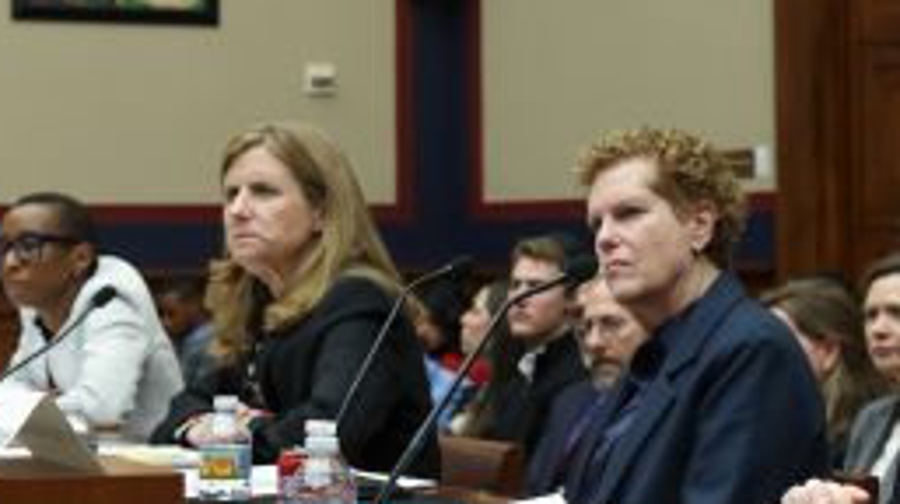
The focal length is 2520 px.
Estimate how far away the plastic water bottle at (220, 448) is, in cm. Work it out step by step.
Opposite edges: (223, 396), (223, 500)
Physical span ~ 14.9 cm
Span in the image = 500 - 396 = 104 px
Distance from the camera = focal length * physical span / span in the image = 2520 * 14.9 / 104 = 361.0 cm
